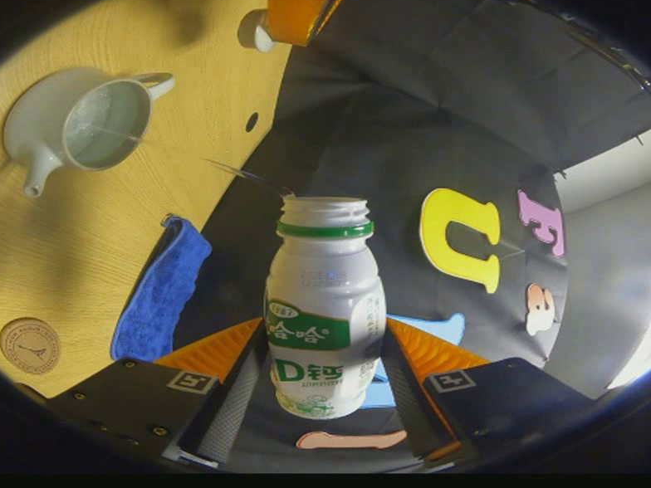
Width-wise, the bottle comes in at 2.2 inches.
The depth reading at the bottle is 4.3 inches.
